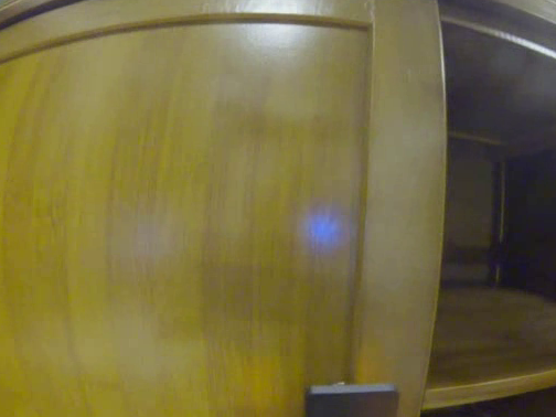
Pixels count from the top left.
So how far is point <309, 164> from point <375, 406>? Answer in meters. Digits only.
0.092
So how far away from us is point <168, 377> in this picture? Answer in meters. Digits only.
0.113
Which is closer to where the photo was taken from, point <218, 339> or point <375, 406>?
point <375, 406>
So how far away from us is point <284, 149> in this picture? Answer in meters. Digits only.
0.125
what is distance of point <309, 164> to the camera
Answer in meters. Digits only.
0.125
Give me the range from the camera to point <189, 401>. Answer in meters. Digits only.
0.113
